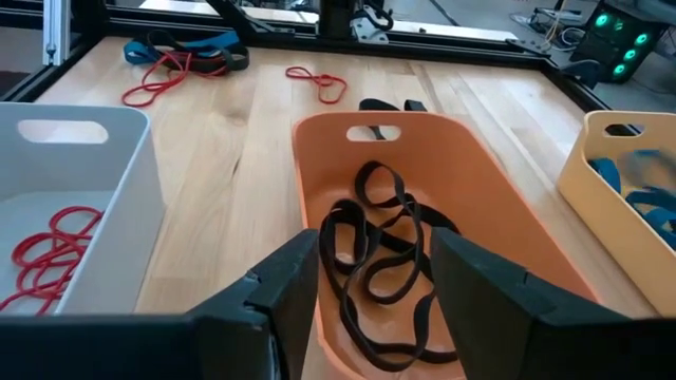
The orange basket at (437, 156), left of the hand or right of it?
Right
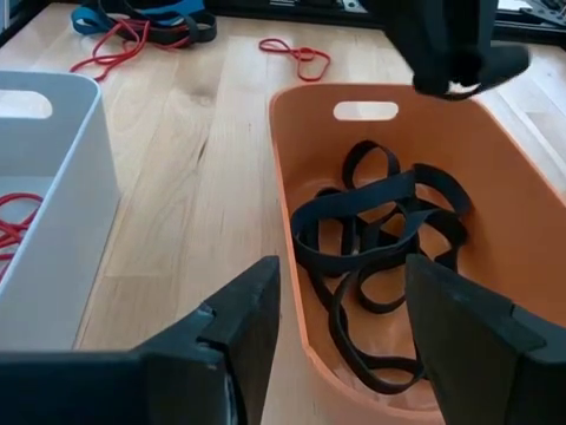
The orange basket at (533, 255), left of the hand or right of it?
Right
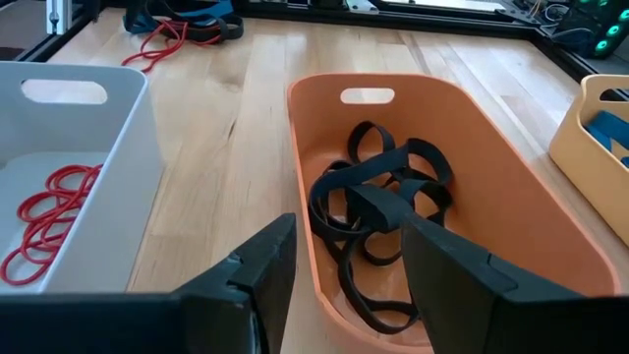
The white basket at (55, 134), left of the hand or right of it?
Left
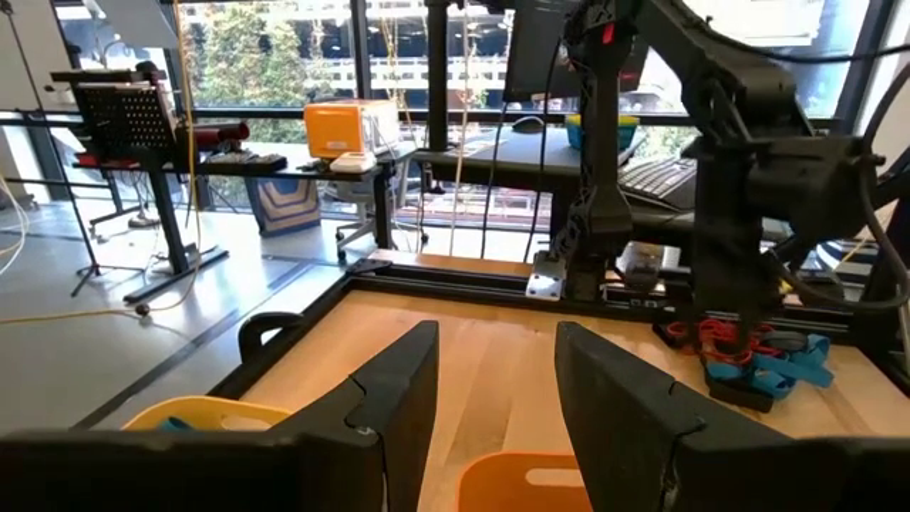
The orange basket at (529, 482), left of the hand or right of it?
Right
